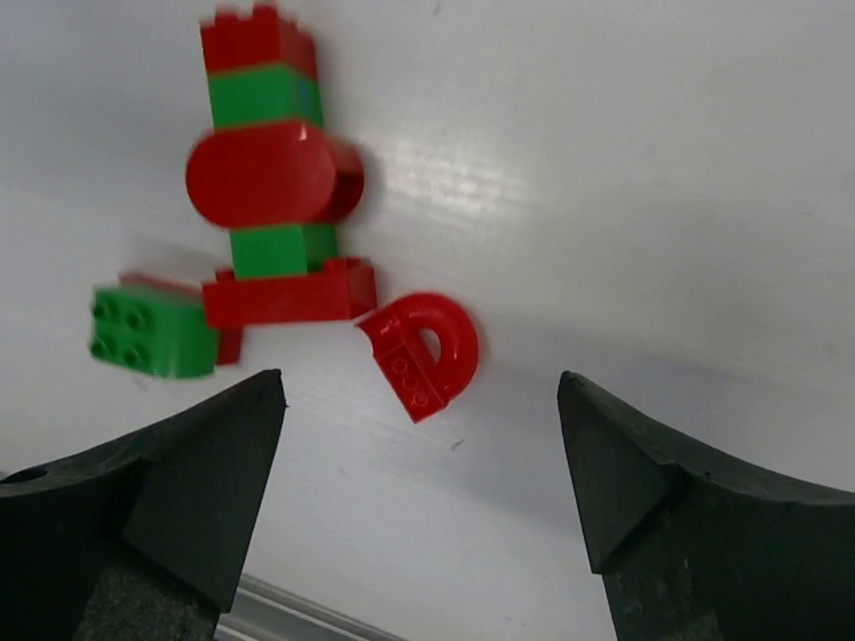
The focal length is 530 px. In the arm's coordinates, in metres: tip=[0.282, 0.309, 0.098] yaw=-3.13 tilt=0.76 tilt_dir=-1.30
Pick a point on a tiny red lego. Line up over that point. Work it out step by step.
Tiny red lego: at (425, 381)
Going straight down, the gripper lands at: (465, 342)
Offset right in the picture: about -0.015 m
Offset up in the picture: about -0.015 m
Picture right, in the arm's axes = (cos(yaw), sin(yaw)) = (cos(-3.13), sin(-3.13)) = (-1.000, -0.012)
Picture up, in the arm's axes = (-sin(yaw), cos(yaw)) = (0.012, -1.000)
Move = offset right * picture right + offset up * picture up = -0.015 * (-1.000, -0.012) + (-0.015) * (0.012, -1.000) = (0.015, 0.015) m
Goal = tip + move = (0.282, 0.309) + (0.015, 0.015) = (0.297, 0.324) m
Distance to move = sqrt(0.015^2 + 0.015^2) = 0.021 m
Lined up before the move (within 0.02 m)? 0.021 >= 0.02, so no
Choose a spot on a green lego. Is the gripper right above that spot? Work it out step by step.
Green lego: at (150, 330)
Going straight down, the gripper lands at: (465, 342)
Offset right in the picture: about -0.125 m
Offset up in the picture: about 0.005 m
Picture right, in the arm's axes = (cos(yaw), sin(yaw)) = (cos(-3.13), sin(-3.13)) = (-1.000, -0.012)
Picture up, in the arm's axes = (-sin(yaw), cos(yaw)) = (0.012, -1.000)
Move = offset right * picture right + offset up * picture up = -0.125 * (-1.000, -0.012) + 0.005 * (0.012, -1.000) = (0.125, -0.004) m
Goal = tip + move = (0.282, 0.309) + (0.125, -0.004) = (0.407, 0.305) m
Distance to move = sqrt(0.125^2 + (-0.004)^2) = 0.125 m
Lined up (within 0.02 m)? 0.125 >= 0.02, so no
